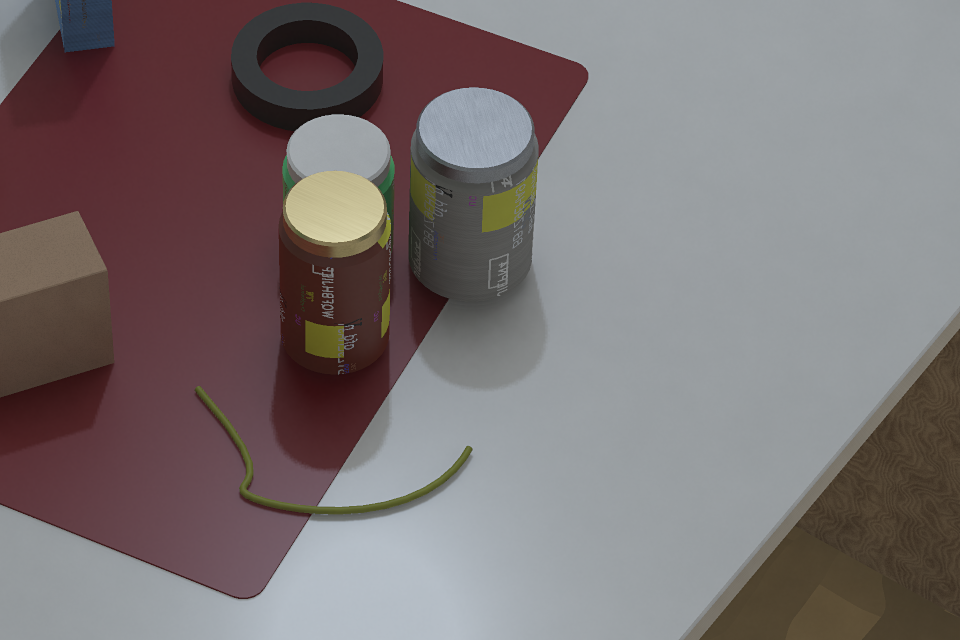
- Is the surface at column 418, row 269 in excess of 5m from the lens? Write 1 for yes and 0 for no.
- 0
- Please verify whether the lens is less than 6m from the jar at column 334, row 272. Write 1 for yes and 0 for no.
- 1
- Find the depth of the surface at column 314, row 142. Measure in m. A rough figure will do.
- 2.5m
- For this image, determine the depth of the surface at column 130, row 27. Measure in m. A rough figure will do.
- 2.7m
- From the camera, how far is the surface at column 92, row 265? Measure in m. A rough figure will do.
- 2.4m
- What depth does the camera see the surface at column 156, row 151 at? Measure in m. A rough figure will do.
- 2.6m
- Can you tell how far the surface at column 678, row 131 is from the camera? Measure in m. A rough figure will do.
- 2.6m
